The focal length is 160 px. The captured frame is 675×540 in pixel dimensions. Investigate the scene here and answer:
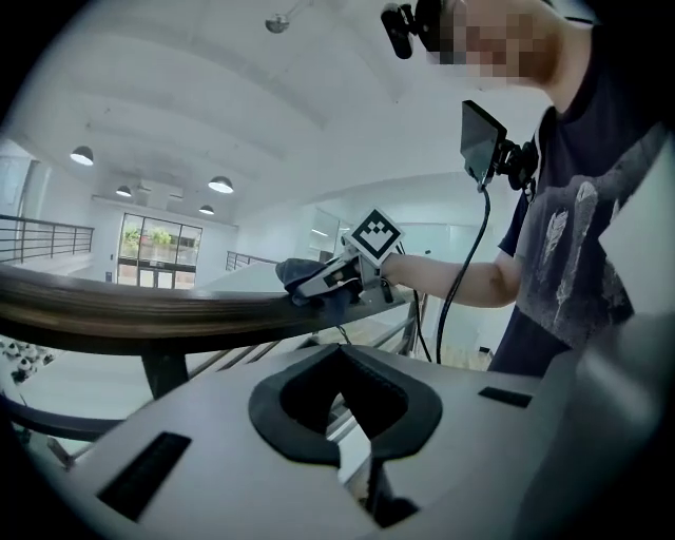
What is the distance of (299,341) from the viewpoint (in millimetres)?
2028

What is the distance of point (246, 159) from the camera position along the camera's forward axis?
308.4cm

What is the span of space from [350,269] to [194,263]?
7.797m

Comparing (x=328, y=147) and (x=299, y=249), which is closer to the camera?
(x=328, y=147)

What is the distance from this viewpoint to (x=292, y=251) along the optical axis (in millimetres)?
3073

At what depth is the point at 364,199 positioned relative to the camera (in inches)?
156.54

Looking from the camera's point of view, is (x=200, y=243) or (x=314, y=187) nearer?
(x=314, y=187)

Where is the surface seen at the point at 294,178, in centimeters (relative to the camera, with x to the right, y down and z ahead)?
(-86.0, -178.4, 285.9)

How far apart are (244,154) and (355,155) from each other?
110.72 inches

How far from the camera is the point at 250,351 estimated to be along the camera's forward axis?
157.4cm

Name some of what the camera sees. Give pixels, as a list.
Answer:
- handrail [127,311]

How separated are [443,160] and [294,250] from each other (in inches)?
106.93

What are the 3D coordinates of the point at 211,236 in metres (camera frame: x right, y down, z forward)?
(-5.191, -1.305, 5.463)

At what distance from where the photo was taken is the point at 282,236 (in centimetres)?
338.7

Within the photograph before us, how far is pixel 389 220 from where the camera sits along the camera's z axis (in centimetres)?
23.1

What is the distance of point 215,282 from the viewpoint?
1325 millimetres

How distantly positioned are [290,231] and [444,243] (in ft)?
10.192

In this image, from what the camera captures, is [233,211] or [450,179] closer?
[450,179]
